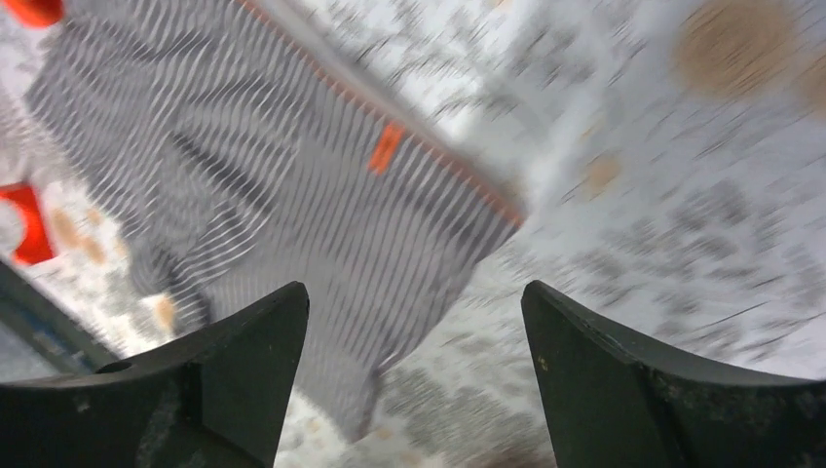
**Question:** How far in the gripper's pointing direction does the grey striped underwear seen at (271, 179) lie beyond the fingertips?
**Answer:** 12.6cm

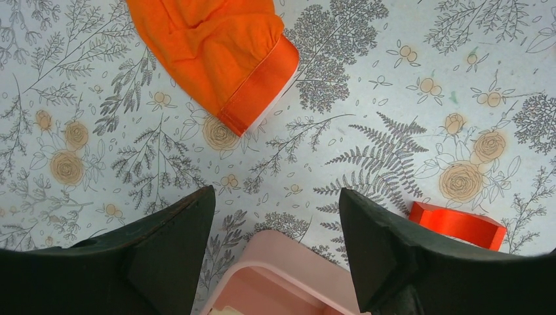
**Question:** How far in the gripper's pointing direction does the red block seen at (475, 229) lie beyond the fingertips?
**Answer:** 3.8cm

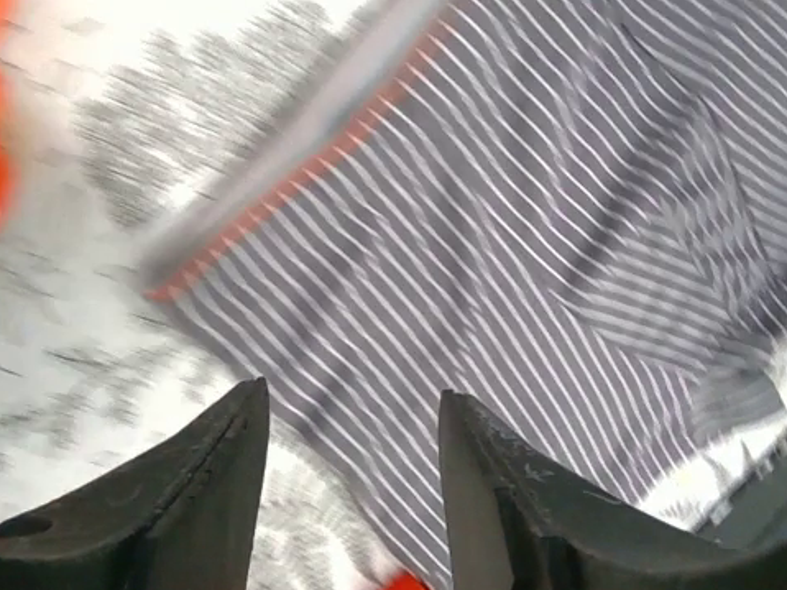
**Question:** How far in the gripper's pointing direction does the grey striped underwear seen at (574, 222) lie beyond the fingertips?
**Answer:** 12.9cm

